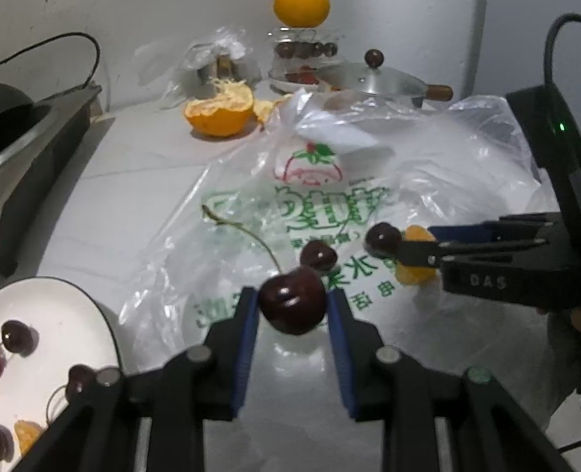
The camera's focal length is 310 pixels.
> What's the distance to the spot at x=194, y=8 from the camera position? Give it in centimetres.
43.9 centimeters
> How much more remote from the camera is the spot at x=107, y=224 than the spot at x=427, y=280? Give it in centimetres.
4.7 centimeters
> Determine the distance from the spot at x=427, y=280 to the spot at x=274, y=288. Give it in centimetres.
14.9 centimeters
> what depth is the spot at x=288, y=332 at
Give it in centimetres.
11.7 centimeters
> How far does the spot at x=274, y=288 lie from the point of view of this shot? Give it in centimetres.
11.5 centimeters
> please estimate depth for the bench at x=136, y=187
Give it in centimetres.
30.6 centimeters
